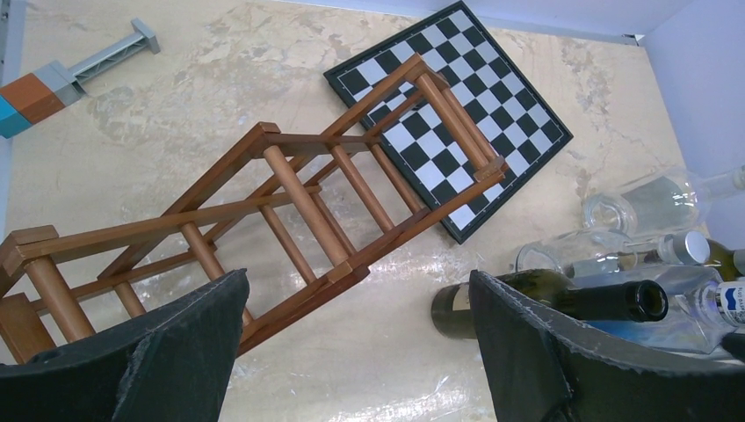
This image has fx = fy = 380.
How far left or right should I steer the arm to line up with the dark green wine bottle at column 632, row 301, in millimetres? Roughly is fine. 187 millimeters to the right.
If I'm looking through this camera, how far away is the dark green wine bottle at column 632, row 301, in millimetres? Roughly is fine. 263 millimeters.
